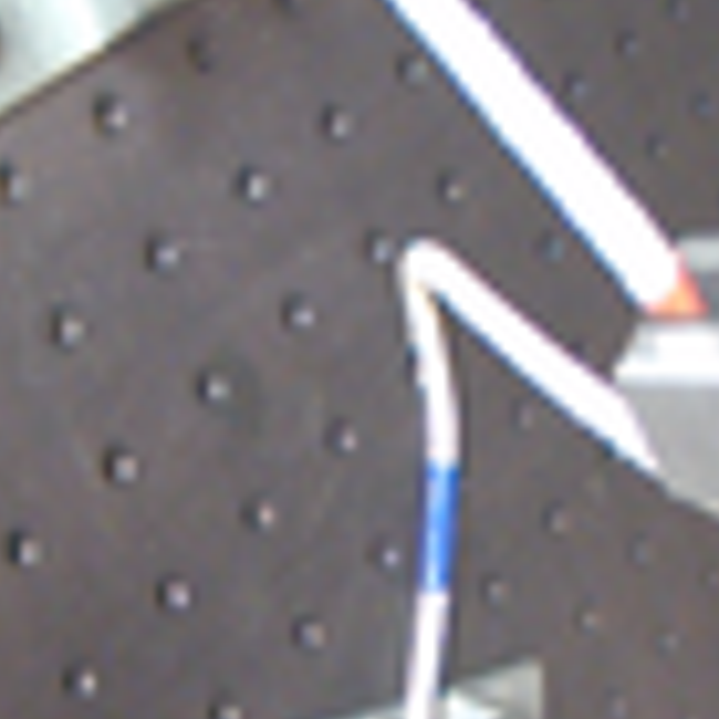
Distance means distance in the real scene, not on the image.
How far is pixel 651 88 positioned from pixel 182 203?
152mm

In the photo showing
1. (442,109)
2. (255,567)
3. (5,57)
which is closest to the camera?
(5,57)

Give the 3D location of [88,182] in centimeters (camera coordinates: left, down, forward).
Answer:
(5.9, -2.9, 23.5)

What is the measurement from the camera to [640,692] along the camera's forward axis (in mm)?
323

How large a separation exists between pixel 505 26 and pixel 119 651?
0.16m

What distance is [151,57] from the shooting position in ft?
0.79

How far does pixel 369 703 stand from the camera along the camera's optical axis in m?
0.28

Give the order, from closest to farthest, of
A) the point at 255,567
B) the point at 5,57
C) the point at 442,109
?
the point at 5,57, the point at 255,567, the point at 442,109

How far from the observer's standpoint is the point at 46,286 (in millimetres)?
231

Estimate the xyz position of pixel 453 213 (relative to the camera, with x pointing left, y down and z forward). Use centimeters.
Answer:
(-2.4, -2.8, 28.4)

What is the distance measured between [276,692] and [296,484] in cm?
3.8

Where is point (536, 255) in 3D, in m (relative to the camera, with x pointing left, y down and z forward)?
(-0.049, -0.022, 0.303)

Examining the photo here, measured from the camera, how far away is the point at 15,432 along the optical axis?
22.8cm

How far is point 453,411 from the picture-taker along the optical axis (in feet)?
0.89

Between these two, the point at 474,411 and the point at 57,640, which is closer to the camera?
the point at 57,640

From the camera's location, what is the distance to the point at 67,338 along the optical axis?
235mm

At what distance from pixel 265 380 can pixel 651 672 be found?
14.6 cm

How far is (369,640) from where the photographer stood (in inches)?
10.81

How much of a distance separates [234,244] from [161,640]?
0.229 ft

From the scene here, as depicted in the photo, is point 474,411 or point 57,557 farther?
point 474,411

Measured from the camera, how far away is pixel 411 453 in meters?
0.28

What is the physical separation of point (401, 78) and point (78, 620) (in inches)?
4.98
